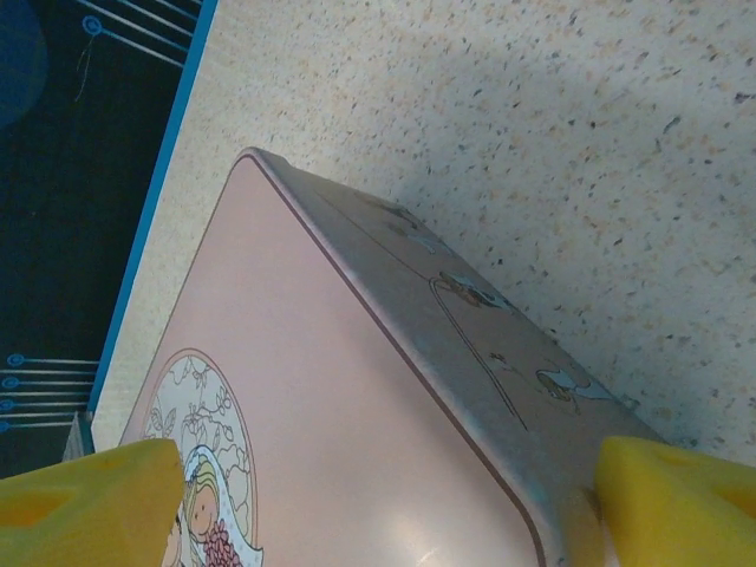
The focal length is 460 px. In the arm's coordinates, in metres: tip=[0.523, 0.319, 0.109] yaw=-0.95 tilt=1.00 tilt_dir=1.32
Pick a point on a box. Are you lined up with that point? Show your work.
Box: pixel (354, 450)
Spot straight below the gripper: (415, 456)
Error right in the picture ~ -0.020 m
Error up in the picture ~ 0.000 m
Picture right, in the arm's axes = (cos(yaw), sin(yaw)) = (cos(-0.95), sin(-0.95)) = (0.582, -0.813)
Picture up, in the arm's axes = (-sin(yaw), cos(yaw)) = (0.813, 0.582)
Move = error right * picture right + error up * picture up = -0.020 * (0.582, -0.813) + 0.000 * (0.813, 0.582) = (-0.012, 0.016) m
Target = tip + move = (0.523, 0.319) + (-0.012, 0.016) = (0.511, 0.335) m
Distance to move = sqrt((-0.012)**2 + 0.016**2) = 0.02000 m
Lined up (within 0.02 m)? 0.02000 >= 0.02, so no
